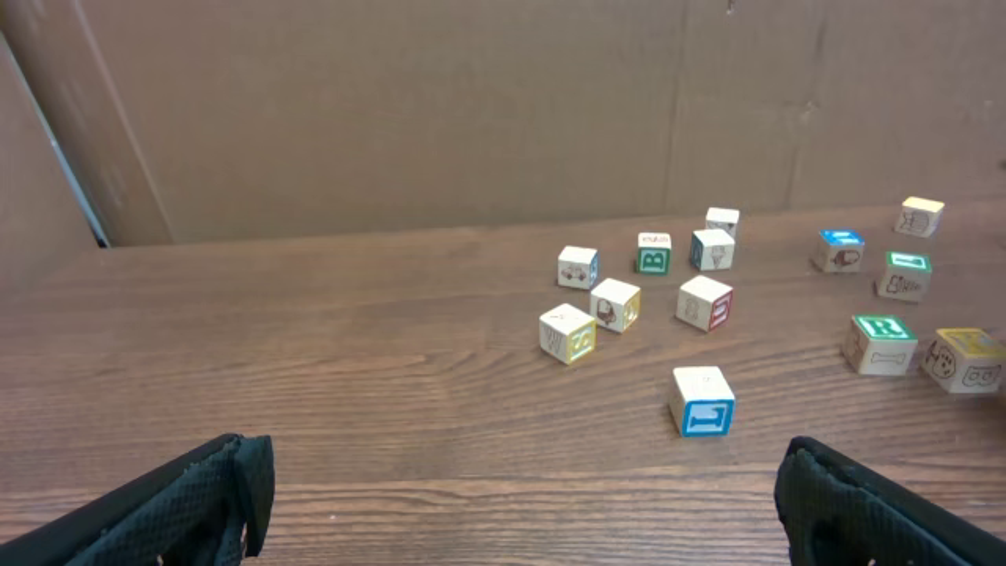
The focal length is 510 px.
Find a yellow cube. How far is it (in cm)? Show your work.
Location: (961, 360)
Endpoints: (962, 327), (962, 393)
Apparent size = 393 − 327 = 66 px
True size ≈ 4.4 cm
Depth = focal length × true size / apparent size = 510 × 4.4 / 66 = 34.0 cm
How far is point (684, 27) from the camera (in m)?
0.53
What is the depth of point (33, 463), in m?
0.33
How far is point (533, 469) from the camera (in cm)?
30.3
